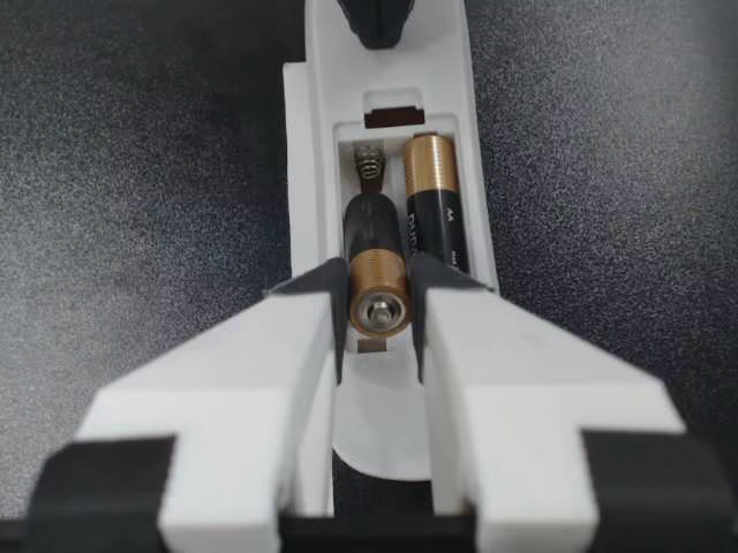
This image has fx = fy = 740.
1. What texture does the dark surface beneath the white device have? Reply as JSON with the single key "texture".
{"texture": "speckled"}
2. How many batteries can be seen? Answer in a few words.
Two batteries
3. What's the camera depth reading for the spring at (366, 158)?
196 millimetres
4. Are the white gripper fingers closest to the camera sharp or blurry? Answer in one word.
Blurry
